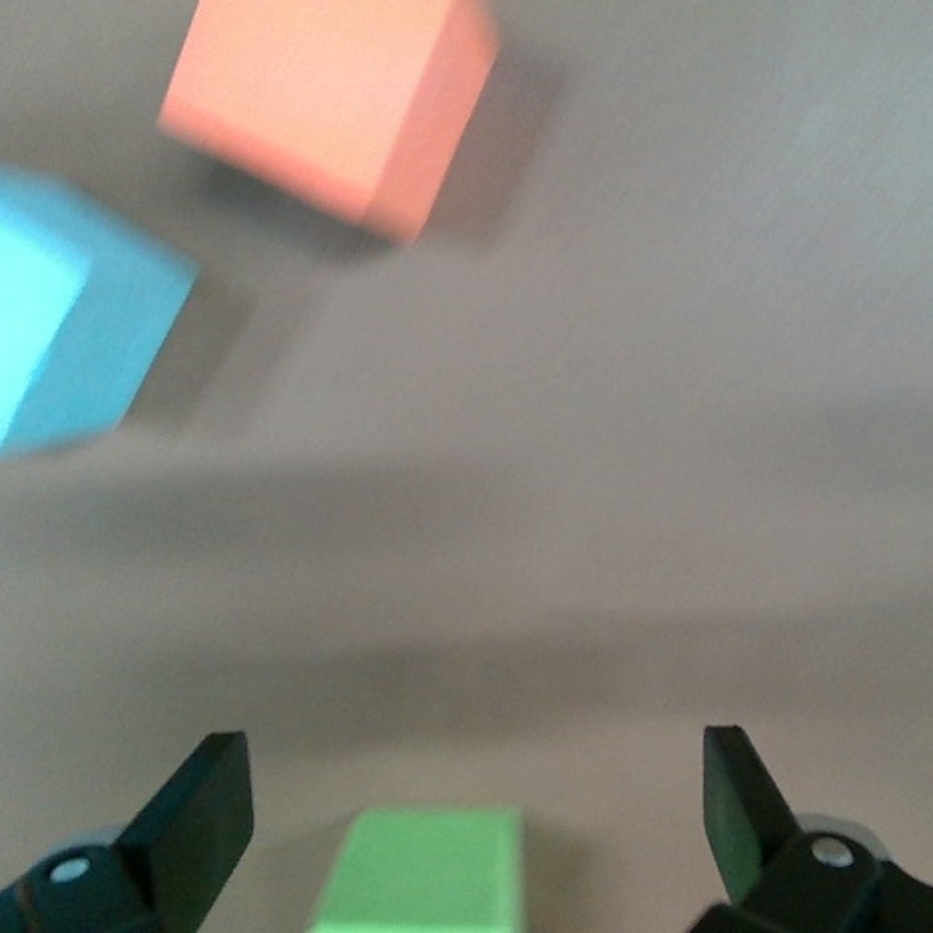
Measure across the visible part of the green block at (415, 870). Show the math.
True size ≈ 6.2 cm
Endpoints: (333, 870), (521, 870)
Size in pixels = 521 − 333 = 188 px
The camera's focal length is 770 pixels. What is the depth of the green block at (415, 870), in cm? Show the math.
Distance = focal length × true size ÷ size in pixels = 770 × 6.2 ÷ 188 = 25.4 cm
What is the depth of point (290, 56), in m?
0.190
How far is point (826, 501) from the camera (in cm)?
26.1
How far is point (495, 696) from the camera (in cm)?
28.5
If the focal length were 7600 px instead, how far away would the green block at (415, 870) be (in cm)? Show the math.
Distance = focal length × true size ÷ size in pixels = 7600 × 6.2 ÷ 188 = 250.6 cm
